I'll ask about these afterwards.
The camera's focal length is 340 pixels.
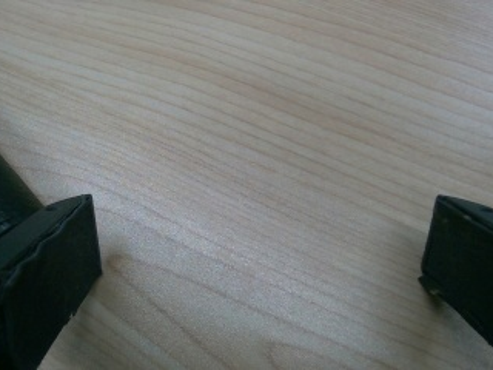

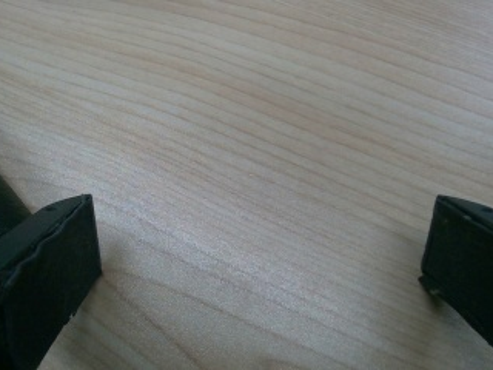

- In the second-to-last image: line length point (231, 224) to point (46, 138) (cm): 7.1
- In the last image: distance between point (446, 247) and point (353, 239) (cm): 2.5
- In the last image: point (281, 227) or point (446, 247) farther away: point (281, 227)
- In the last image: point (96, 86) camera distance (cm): 12.2
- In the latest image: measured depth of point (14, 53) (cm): 12.8
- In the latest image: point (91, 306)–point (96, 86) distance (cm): 7.8
